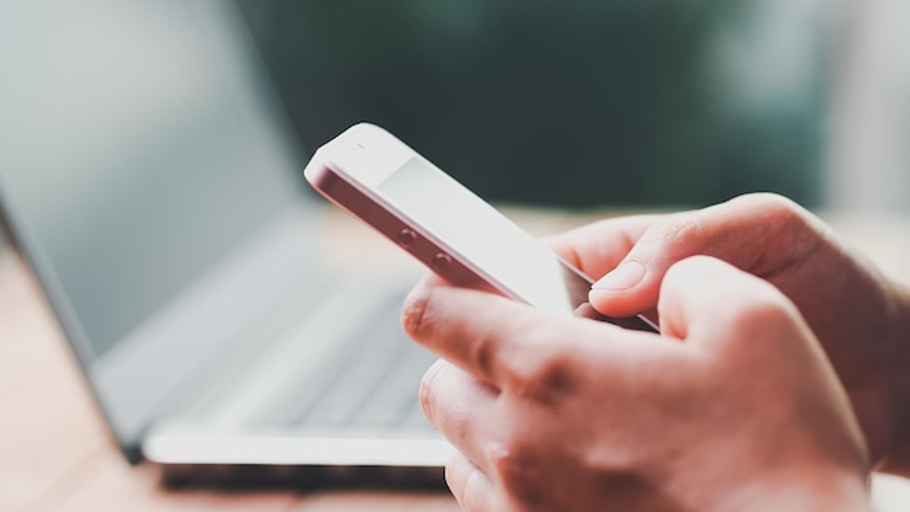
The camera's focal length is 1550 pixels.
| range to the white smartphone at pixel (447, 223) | 39.6 centimetres. |
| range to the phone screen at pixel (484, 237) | 40.3 centimetres. |
